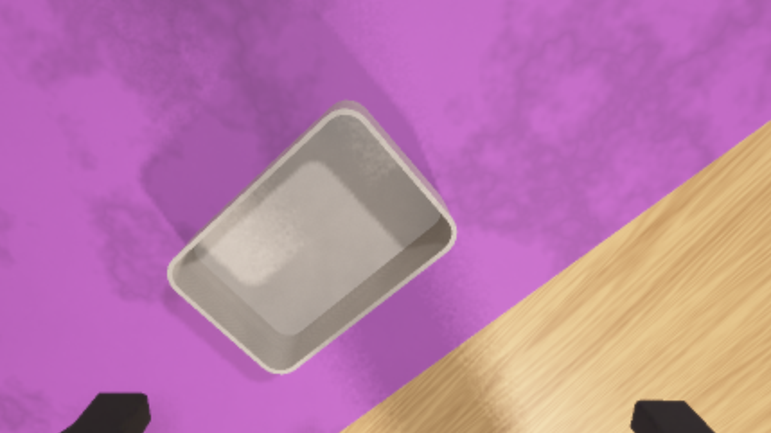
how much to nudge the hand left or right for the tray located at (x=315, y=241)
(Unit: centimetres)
Left 3.5 centimetres.
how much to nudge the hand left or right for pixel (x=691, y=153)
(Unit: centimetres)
Right 17.3 centimetres.
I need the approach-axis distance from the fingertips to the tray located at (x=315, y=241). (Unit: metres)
0.192 metres.
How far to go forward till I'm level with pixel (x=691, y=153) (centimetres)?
19.4 centimetres.
